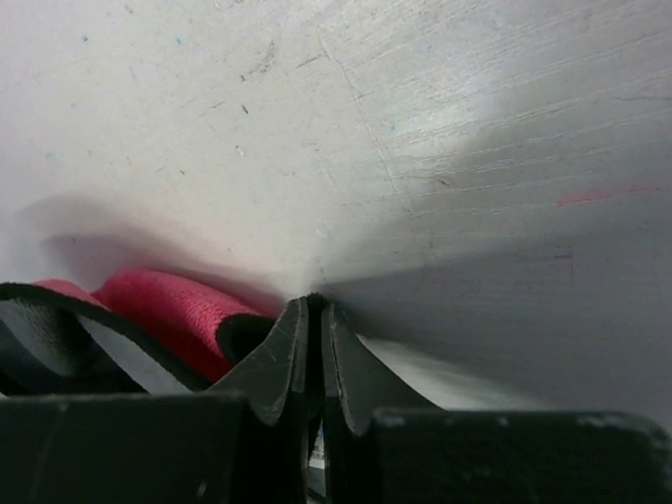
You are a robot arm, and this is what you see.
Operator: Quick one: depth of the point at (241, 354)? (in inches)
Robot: 6.0
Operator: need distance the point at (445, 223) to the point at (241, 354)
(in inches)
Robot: 3.2
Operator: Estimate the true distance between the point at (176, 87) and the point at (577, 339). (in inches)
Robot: 4.6
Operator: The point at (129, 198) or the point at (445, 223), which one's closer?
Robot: point at (445, 223)
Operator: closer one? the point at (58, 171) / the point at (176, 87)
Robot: point at (176, 87)
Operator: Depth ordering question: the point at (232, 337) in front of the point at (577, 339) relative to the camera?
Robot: No
